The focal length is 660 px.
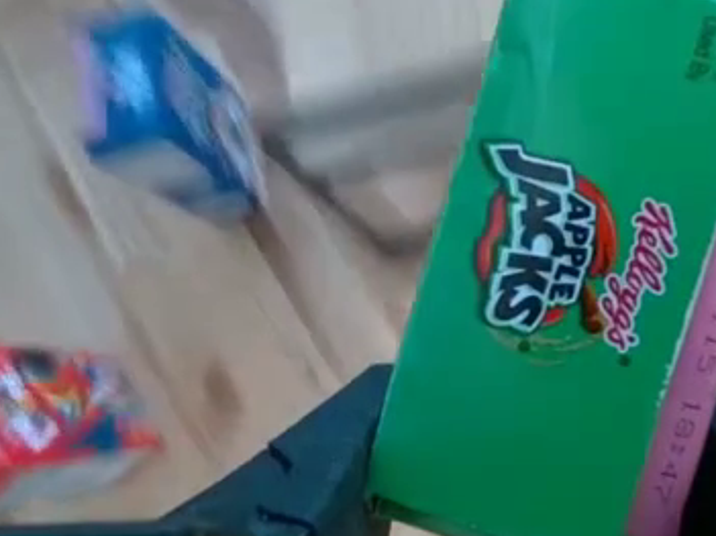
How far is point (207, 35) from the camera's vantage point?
48.5 centimetres

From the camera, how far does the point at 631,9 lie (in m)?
0.068

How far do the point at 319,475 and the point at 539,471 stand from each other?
2.5cm

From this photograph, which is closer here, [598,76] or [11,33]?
[598,76]

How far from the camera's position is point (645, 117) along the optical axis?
0.068 metres

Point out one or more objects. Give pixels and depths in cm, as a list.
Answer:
- green cereal box (615, 259): 7.0 cm
- pink side panel (663, 492): 7.0 cm

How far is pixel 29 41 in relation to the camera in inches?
20.54

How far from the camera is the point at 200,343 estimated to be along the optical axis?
43.8cm

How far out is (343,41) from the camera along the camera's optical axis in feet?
0.946

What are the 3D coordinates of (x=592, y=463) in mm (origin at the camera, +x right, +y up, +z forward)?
(26, -22, 71)

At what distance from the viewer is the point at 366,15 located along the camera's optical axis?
288 mm

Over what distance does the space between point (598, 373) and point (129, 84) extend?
319mm

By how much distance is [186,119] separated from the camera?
35.8 cm

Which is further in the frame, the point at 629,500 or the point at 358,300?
the point at 358,300

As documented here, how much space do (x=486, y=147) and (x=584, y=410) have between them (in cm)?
3.2

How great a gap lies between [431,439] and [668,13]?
54mm

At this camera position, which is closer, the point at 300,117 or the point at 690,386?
the point at 690,386

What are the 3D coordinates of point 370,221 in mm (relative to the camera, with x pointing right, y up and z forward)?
(9, 29, 425)
